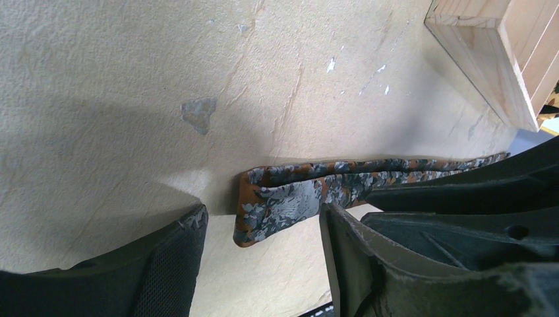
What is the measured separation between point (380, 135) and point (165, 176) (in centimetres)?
17.7

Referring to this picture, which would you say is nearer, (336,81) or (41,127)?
(41,127)

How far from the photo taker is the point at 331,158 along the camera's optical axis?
0.21 metres

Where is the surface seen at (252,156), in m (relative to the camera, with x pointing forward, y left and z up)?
(0.157, 0.017, 0.003)

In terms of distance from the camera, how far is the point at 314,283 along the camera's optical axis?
0.28 meters

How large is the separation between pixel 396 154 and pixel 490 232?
5.26 inches

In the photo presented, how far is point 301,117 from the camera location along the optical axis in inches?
6.66

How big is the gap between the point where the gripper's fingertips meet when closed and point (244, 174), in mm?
24

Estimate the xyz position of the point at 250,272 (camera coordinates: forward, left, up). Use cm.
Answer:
(20.1, 2.3, -7.9)

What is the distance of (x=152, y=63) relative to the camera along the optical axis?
0.11 m

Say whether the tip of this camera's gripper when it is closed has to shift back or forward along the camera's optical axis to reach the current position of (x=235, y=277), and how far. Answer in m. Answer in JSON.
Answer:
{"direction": "forward", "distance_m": 0.045}

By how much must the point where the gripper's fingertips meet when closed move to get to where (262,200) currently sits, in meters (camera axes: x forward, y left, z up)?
(0.004, 0.004, 0.004)

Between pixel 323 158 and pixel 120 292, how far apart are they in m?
0.15

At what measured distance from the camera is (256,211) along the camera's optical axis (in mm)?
152

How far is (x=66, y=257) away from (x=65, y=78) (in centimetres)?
7.2

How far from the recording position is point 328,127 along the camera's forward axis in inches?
7.45

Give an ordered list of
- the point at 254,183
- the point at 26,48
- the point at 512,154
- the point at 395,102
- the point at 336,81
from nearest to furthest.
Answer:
the point at 26,48 < the point at 254,183 < the point at 336,81 < the point at 395,102 < the point at 512,154

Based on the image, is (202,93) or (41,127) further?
(202,93)

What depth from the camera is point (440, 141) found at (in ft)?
1.11

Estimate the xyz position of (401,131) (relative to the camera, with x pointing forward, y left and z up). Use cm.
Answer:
(26.1, -10.8, 2.8)

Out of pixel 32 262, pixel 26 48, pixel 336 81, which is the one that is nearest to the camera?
pixel 26 48

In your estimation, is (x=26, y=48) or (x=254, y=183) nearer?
(x=26, y=48)

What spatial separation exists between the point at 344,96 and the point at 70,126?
0.486ft

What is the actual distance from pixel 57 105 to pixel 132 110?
0.02m

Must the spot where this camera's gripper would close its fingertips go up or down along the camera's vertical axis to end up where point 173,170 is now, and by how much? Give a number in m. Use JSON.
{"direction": "up", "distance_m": 0.021}

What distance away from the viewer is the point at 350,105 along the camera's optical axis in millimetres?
195

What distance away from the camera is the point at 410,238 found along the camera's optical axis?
0.579 feet
